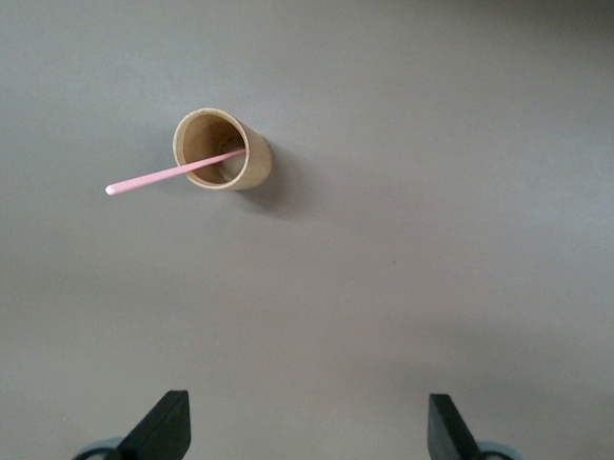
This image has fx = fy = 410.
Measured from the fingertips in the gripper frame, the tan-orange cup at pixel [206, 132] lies 14 cm left, 17 cm up and 33 cm forward.
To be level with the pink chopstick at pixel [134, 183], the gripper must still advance 22 cm.
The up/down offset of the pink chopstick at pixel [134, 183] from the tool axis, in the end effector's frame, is 10 cm up.
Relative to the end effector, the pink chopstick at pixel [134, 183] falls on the left.
